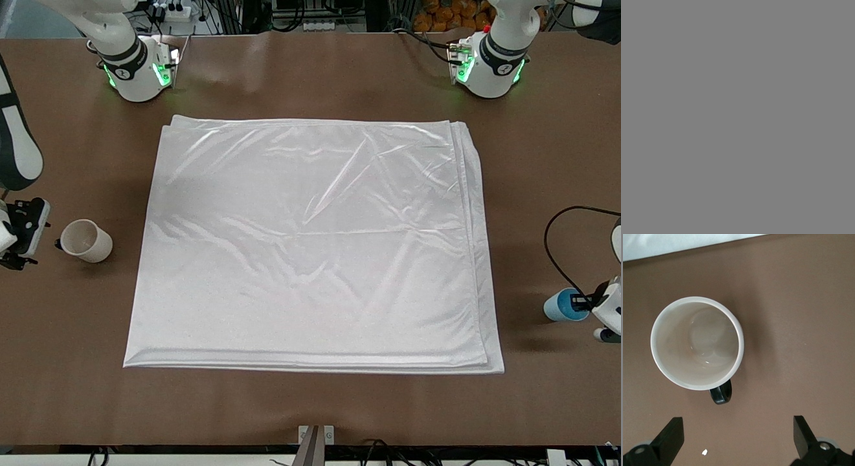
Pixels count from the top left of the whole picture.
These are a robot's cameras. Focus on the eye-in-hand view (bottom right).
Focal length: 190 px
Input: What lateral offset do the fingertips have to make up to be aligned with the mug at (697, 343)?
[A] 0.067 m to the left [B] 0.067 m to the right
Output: A
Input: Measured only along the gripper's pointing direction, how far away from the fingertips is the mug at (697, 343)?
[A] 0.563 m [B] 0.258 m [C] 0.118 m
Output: C
